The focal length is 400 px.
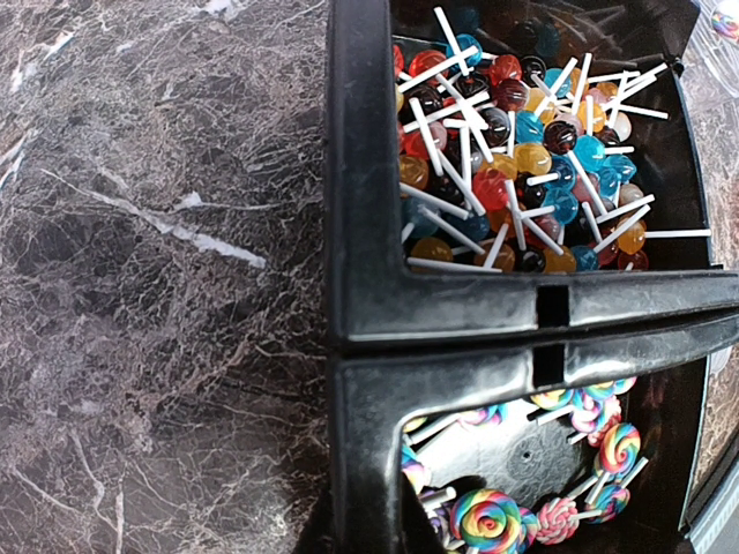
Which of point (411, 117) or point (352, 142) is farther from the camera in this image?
point (411, 117)

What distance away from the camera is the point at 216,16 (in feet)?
0.530

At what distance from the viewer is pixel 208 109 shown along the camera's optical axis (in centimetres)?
15.8

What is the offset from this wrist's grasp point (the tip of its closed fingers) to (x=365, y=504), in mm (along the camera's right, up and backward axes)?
(-2, 19, 38)

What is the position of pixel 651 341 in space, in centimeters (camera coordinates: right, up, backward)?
(6.0, -1.3, -6.6)

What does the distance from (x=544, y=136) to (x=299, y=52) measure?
12.0 centimetres

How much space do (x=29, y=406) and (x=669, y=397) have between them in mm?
287

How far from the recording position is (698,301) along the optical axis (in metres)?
0.069

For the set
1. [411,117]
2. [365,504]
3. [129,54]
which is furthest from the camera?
[129,54]

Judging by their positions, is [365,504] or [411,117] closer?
[365,504]

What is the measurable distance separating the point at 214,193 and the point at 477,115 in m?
0.109

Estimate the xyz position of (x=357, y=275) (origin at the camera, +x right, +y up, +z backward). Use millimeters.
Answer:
(0, 0, -53)

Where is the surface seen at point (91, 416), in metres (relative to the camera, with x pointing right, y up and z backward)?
(-0.114, -0.058, -0.135)

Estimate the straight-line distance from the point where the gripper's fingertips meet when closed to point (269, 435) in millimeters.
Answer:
74

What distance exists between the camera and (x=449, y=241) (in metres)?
0.128

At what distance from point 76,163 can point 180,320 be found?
8.7cm

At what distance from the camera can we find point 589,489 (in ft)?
0.473

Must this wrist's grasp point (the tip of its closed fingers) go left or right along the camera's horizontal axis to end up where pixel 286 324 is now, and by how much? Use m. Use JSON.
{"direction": "left", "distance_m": 0.032}

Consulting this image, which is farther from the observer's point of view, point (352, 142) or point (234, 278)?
point (234, 278)

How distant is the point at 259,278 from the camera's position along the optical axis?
159 mm

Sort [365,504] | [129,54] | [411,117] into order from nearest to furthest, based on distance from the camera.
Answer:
[365,504] → [411,117] → [129,54]

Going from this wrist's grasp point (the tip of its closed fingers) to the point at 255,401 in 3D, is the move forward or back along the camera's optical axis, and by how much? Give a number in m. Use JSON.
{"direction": "forward", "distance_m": 0.062}

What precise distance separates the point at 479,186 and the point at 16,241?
0.195 meters

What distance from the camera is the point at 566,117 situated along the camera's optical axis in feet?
0.465

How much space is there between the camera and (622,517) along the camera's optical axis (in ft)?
0.461

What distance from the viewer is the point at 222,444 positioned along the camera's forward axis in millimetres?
149

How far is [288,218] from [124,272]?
0.074 metres
